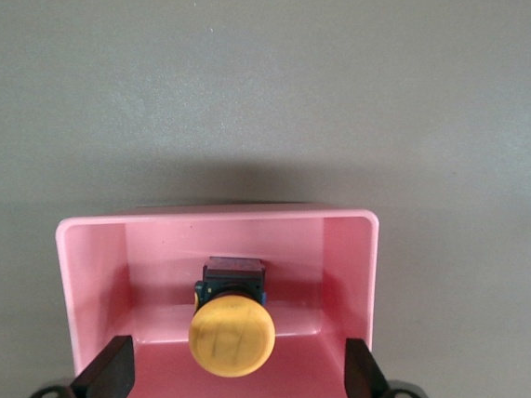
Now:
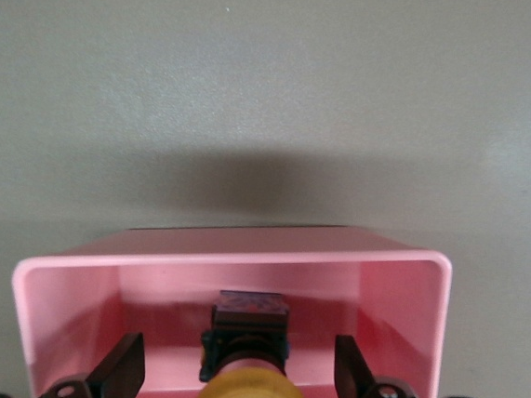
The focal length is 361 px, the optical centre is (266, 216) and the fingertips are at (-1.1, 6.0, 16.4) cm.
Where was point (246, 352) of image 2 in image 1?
[229, 292]
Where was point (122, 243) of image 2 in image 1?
[133, 213]
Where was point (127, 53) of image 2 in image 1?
[131, 65]
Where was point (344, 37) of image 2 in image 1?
[305, 50]
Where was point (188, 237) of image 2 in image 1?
[184, 208]
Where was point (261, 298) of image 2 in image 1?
[243, 261]
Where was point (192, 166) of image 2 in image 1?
[185, 157]
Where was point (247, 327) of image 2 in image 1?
[231, 279]
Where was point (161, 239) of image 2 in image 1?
[162, 211]
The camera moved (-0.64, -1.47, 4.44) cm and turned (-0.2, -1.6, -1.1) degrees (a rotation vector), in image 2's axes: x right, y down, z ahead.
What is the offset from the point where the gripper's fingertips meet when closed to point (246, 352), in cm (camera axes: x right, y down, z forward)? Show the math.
Match in image 1: (229, 292)
Lens distortion: small
Corrected for the turn = (229, 292) rotated by (0.2, 1.6, 1.1) degrees = (238, 290)
Shift in y = 290 - 352 = -62 px
Pixels from centre = 290 - 216 = 74 px
Depth = (focal length * move down - pixels from centre * move ahead) / shift = (361 * (-1.47) - 74 * 4.44) / (-62) = (-530.67 - 328.56) / (-62) = -859.23 / (-62) = 13.9 cm
Right of the camera = (x - centre x) * depth / focal length = (246 - 266) * 13.9 / 361 = -0.8 cm
Down from the camera = (y - centre y) * depth / focal length = (352 - 216) * 13.9 / 361 = 5.2 cm
From the fingertips = (right, down, depth) - fingertips = (-0.8, 5.2, 13.9) - (-1.1, 6.0, 16.4) = (0.3, -0.8, -2.5) cm
If I closed now, would that point be between the fingertips? yes
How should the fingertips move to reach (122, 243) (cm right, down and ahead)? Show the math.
Match in image 1: (133, 213)
Lens distortion: small
Corrected for the turn = (133, 213) rotated by (0.2, 1.6, 1.1) degrees = (144, 209)
Shift in y = 209 - 243 = -34 px
Pixels from centre = 209 - 216 = -7 px
Depth = (focal length * move down - pixels from centre * move ahead) / shift = (361 * (-1.47) - (-7) * 4.44) / (-34) = (-530.67 - (-31.08)) / (-34) = -499.59 / (-34) = 14.7 cm
Right of the camera = (x - centre x) * depth / focal length = (122 - 266) * 14.7 / 361 = -5.9 cm
Down from the camera = (y - centre y) * depth / focal length = (243 - 216) * 14.7 / 361 = 1.1 cm
From the fingertips = (right, down, depth) - fingertips = (-5.9, 1.1, 14.7) - (-1.1, 6.0, 16.4) = (-4.8, -4.9, -1.7) cm
If I closed now, would that point be between the fingertips? no
